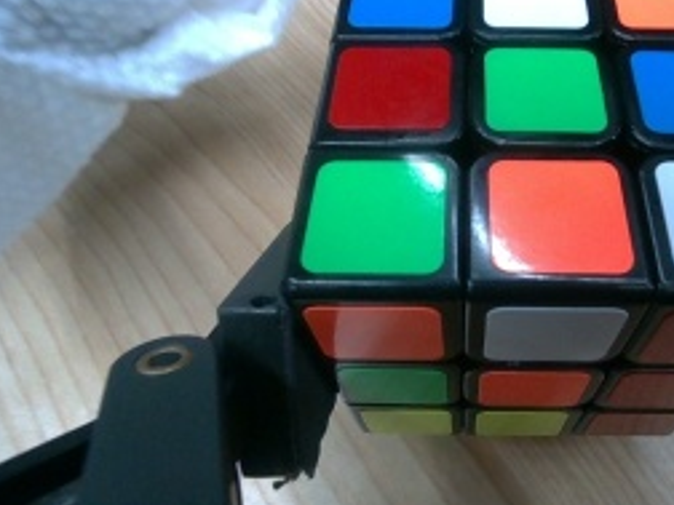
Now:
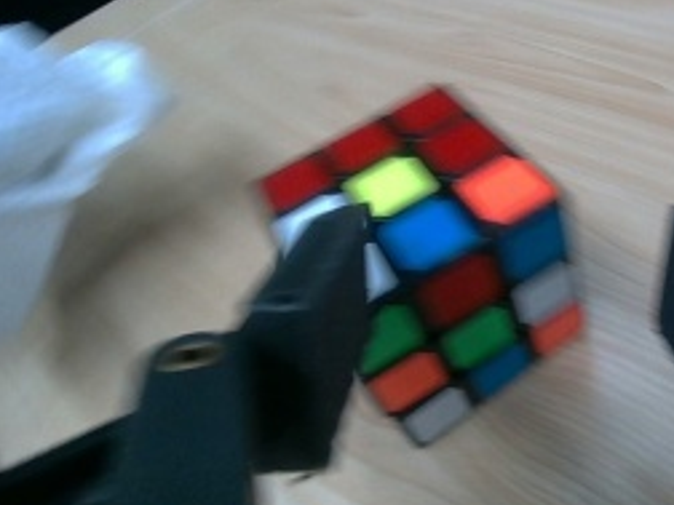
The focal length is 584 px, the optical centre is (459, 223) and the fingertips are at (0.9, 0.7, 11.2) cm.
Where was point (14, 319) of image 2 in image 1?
[26, 224]
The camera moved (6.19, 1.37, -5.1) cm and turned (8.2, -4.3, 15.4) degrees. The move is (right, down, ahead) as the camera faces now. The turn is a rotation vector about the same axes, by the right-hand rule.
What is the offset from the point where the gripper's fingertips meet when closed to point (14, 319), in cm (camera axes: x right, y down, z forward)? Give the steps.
Same point in image 1: (26, 224)
Lens distortion: small
Without the rotation = (26, 224) rotated by (-8.2, 4.3, -15.4) degrees = (107, 412)
Disparity in x = 107 - 14 = 93 px
Pixels from centre = 107 - 459 = -352 px
Depth = (focal length * move right - pixels from centre * move ahead) / disparity = (584 * 6.19 - (-352) * (-5.1)) / 93 = (3614.96 - 1795.2) / 93 = 1819.76 / 93 = 19.6 cm
Right of the camera = (x - centre x) * depth / focal length = (14 - 459) * 19.6 / 584 = -14.9 cm
Down from the camera = (y - centre y) * depth / focal length = (319 - 223) * 19.6 / 584 = 3.2 cm
From the fingertips = (right, down, depth) - fingertips = (-14.9, 3.2, 19.6) - (0.9, 0.7, 11.2) = (-15.8, 2.5, 8.4) cm
If I closed now, would that point be between the fingertips? no
